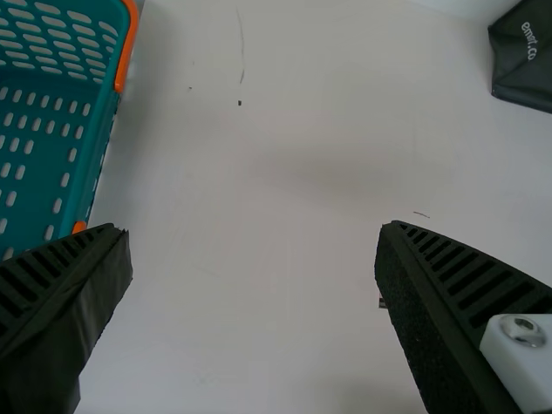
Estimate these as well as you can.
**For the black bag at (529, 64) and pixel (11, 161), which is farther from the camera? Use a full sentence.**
Of the black bag at (529, 64) and pixel (11, 161), the one sitting further away is the black bag at (529, 64).

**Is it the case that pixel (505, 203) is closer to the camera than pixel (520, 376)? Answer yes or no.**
no

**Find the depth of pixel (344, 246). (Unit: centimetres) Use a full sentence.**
From the lens, pixel (344, 246) is about 38.4 cm away.

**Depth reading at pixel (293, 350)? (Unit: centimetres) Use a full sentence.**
Measured from the camera, pixel (293, 350) is 34.7 cm away.

